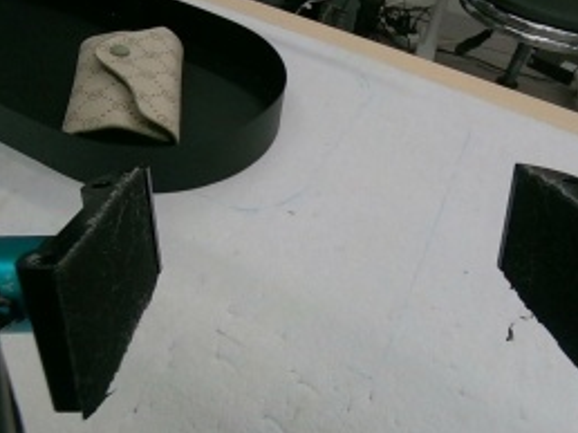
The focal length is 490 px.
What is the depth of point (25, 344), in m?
0.184
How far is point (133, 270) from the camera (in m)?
0.098
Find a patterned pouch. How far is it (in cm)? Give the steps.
Pixel: (128, 79)
Endpoints: (77, 75), (180, 86)
Size in pixels = √((180 − 77)² + (86 − 75)²) = 104 px
Real size ≈ 5.6 cm
Depth = focal length × real size / size in pixels = 490 × 5.6 / 104 = 26.4 cm
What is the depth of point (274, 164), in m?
0.277
